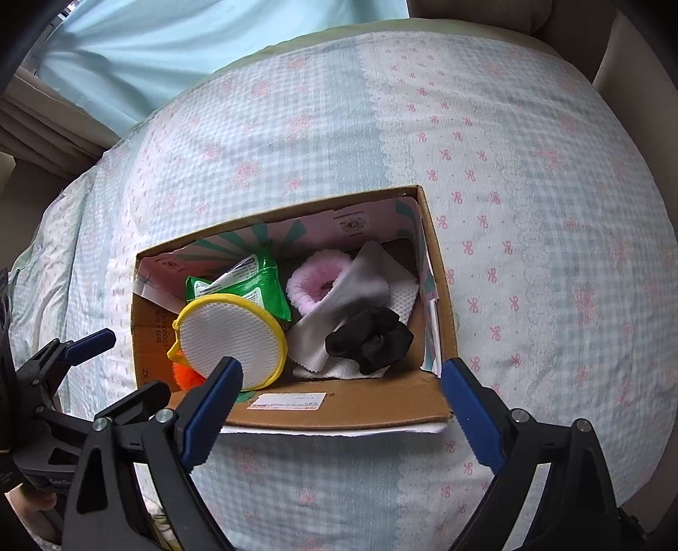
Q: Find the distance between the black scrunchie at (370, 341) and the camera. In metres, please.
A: 0.208 metres.
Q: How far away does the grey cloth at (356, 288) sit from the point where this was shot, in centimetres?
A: 22.4 centimetres.
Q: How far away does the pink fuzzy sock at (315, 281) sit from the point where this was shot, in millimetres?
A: 236 millimetres.
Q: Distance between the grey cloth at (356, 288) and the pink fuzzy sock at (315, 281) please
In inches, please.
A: 1.5 inches.
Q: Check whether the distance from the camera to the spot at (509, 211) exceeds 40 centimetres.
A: No.
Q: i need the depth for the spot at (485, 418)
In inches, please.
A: 2.9 inches.
